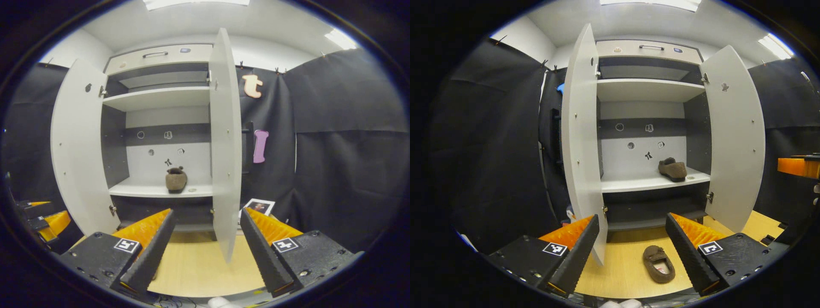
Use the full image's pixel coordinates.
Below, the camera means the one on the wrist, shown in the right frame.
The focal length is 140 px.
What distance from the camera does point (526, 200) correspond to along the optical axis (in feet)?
2.365

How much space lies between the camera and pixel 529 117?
77.6 cm

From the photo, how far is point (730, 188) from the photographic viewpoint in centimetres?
32.2

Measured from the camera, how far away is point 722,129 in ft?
1.193

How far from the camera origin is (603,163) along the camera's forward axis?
0.656m

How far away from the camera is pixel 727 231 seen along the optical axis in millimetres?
326

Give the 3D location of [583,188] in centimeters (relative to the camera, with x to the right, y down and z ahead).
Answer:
(-6.2, 7.4, 25.5)

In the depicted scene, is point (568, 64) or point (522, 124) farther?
point (522, 124)

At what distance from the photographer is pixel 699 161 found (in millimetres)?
544

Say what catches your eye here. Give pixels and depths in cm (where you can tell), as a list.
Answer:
- floor [659, 264]
- shelf [633, 182]: 52.0 cm

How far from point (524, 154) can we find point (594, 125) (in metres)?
0.653

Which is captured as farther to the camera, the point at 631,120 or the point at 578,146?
the point at 631,120

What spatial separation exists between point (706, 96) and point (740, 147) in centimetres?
28.1

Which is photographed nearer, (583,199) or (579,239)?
(579,239)

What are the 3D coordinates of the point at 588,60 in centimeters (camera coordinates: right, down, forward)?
(-8.2, -27.8, 27.5)

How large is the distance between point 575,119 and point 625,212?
497 millimetres

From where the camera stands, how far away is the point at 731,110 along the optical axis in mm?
294

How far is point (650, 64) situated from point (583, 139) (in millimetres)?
520
